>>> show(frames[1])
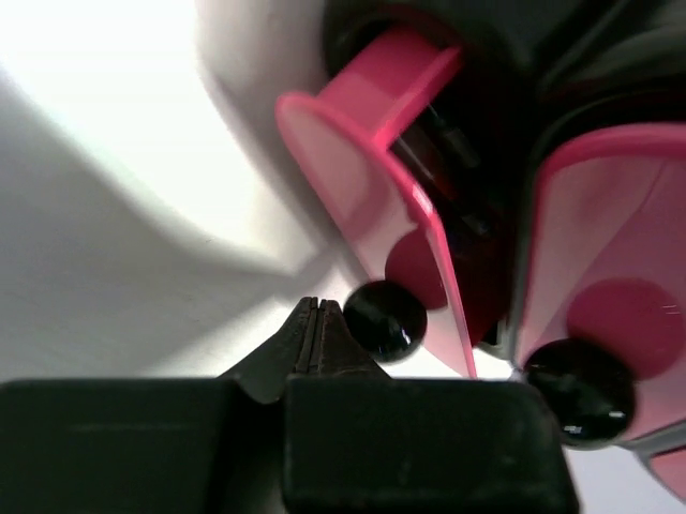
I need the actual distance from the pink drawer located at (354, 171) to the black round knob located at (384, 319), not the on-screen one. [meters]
The distance separating the pink drawer located at (354, 171) and the black round knob located at (384, 319) is roughly 0.049 m.

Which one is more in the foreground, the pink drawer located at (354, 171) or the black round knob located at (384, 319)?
For the pink drawer located at (354, 171) versus the black round knob located at (384, 319), closer to the camera is the pink drawer.

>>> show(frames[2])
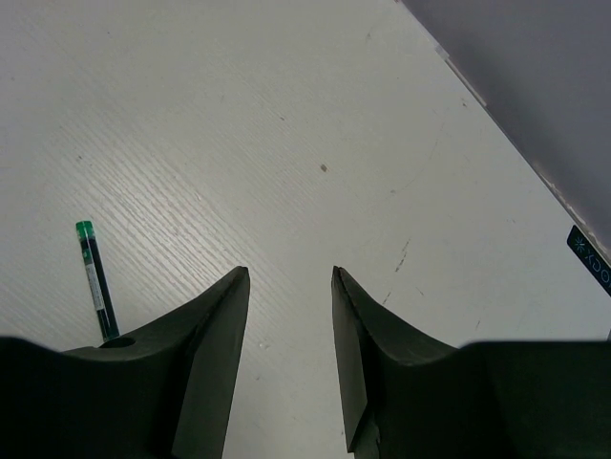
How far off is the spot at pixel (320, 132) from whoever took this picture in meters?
The camera is separated from the spot at pixel (320, 132) by 0.336 m.

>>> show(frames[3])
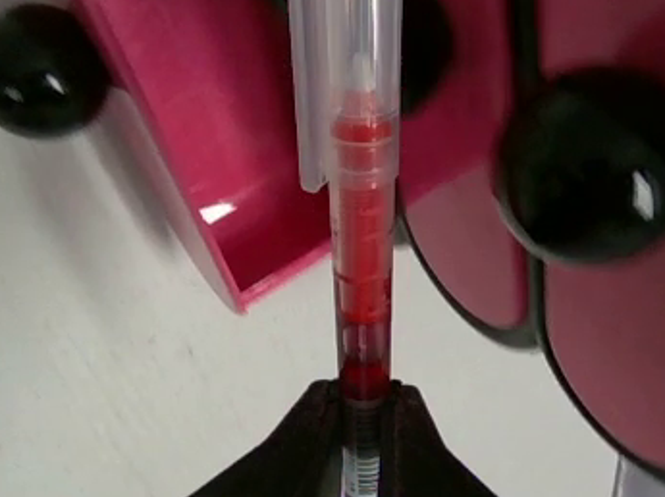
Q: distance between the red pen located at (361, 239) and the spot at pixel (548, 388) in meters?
Going straight from the red pen located at (361, 239) to the spot at pixel (548, 388) covers 0.394 m.

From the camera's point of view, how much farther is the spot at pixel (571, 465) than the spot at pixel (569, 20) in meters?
Seen from the camera, the spot at pixel (571, 465) lies further off than the spot at pixel (569, 20) by about 0.443 m.

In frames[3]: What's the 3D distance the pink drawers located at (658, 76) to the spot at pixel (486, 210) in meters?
In the real scene, the pink drawers located at (658, 76) and the spot at pixel (486, 210) are separated by 0.067 m, point to point.

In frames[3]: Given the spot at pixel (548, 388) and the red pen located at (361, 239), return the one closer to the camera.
Between the spot at pixel (548, 388) and the red pen located at (361, 239), the one closer to the camera is the red pen located at (361, 239).

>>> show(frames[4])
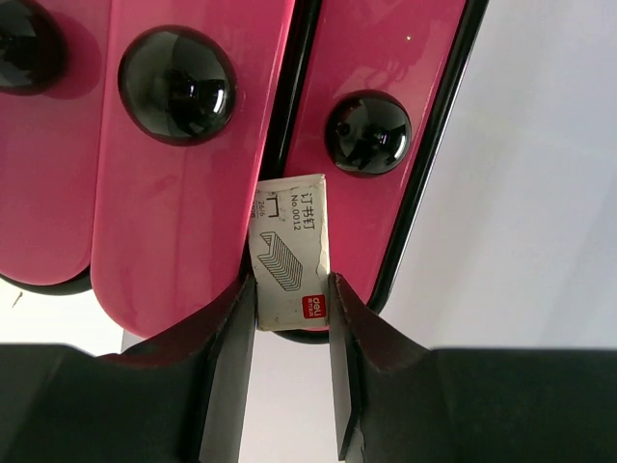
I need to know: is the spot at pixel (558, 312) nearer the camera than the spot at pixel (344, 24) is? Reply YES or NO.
NO.

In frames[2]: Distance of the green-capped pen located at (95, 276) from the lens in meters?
The z-distance from the camera to the green-capped pen located at (95, 276) is 0.244 m.

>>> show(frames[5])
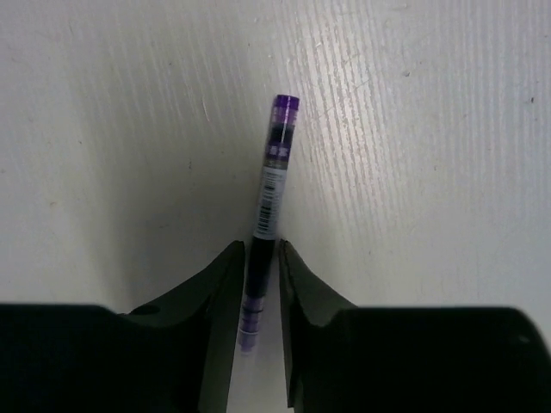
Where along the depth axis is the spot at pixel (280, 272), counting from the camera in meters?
From the lens, the spot at pixel (280, 272) is about 0.139 m away.

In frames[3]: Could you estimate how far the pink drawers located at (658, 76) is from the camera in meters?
Seen from the camera, the pink drawers located at (658, 76) lie at a depth of 0.109 m.

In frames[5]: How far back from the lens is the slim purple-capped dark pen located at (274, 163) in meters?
Measured from the camera, the slim purple-capped dark pen located at (274, 163) is 0.140 m away.

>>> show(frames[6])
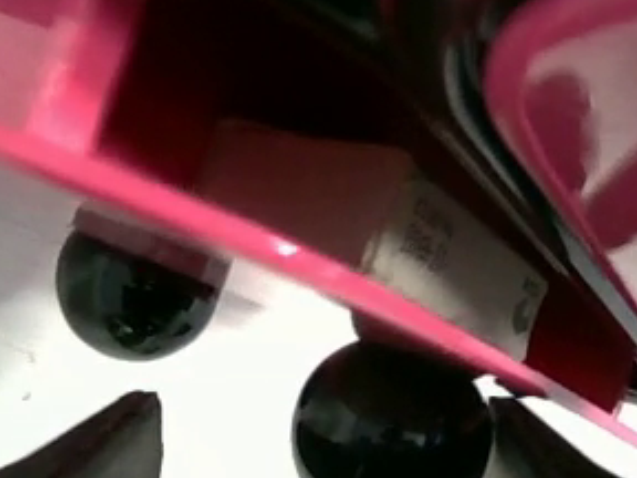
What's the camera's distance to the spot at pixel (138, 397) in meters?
The camera's distance to the spot at pixel (138, 397) comes out to 0.141 m.

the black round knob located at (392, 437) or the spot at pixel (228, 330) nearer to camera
In the depth comparison of the black round knob located at (392, 437) and the spot at pixel (228, 330), the closer one is the black round knob located at (392, 437).

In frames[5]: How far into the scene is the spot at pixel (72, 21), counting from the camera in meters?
The camera's distance to the spot at pixel (72, 21) comes out to 0.128 m.

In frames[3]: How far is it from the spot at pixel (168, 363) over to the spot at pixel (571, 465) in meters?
distance from the spot at pixel (168, 363) to the spot at pixel (571, 465) is roughly 0.384 m

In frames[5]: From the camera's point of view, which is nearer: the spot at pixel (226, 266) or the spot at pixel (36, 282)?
Out of the spot at pixel (226, 266) and the spot at pixel (36, 282), closest to the camera is the spot at pixel (226, 266).

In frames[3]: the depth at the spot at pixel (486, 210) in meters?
The picture puts the spot at pixel (486, 210) at a depth of 0.172 m.

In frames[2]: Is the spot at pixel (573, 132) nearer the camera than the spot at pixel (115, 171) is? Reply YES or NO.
NO.

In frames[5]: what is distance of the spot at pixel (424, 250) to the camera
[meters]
The camera sees the spot at pixel (424, 250) at a depth of 0.151 m.

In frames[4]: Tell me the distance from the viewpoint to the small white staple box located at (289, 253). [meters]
The small white staple box located at (289, 253) has a depth from the camera of 0.137 m.

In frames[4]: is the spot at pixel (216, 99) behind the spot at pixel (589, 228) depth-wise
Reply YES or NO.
NO.

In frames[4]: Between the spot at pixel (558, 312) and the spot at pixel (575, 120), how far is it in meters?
distance from the spot at pixel (575, 120) to the spot at pixel (558, 312) is roughly 0.222 m

